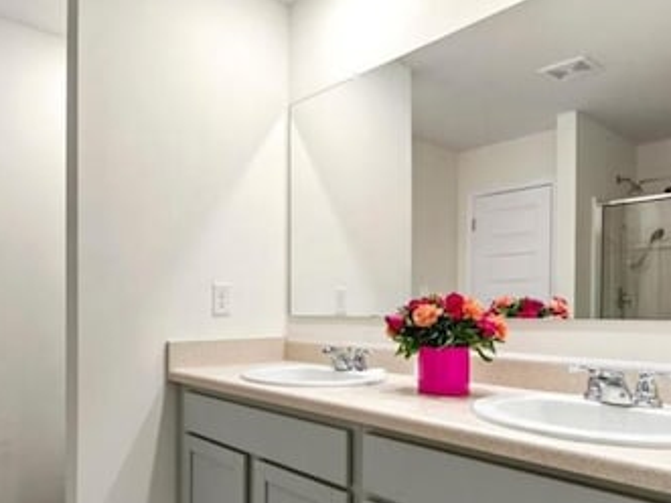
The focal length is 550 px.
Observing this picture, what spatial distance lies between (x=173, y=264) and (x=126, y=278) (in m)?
0.19

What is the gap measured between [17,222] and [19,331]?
1.61 feet

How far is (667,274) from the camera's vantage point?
4.70 feet

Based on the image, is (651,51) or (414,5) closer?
(651,51)

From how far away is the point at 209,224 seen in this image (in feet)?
6.79

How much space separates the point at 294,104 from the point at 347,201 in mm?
509

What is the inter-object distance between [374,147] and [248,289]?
0.72 metres

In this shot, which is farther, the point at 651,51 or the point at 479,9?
the point at 479,9

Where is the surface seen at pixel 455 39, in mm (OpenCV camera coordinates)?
(358, -646, 1860)

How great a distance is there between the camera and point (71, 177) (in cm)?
174

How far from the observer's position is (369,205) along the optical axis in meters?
2.11

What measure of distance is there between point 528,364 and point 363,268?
712 millimetres

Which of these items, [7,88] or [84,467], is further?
[7,88]

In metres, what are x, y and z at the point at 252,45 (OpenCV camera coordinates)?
(-0.35, -0.81, 2.30)

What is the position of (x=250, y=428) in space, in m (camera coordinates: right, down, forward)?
(-0.25, 0.52, 1.54)

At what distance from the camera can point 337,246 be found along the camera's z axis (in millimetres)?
2164

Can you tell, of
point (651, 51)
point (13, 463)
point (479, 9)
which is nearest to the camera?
point (651, 51)

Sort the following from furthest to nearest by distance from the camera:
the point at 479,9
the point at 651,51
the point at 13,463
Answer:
the point at 13,463 → the point at 479,9 → the point at 651,51

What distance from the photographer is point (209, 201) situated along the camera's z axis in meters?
2.08

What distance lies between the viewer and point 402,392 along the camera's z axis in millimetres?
1484

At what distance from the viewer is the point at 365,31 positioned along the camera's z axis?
2.13 m

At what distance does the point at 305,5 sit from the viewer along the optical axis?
2378 mm

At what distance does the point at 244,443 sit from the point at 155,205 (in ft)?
2.90
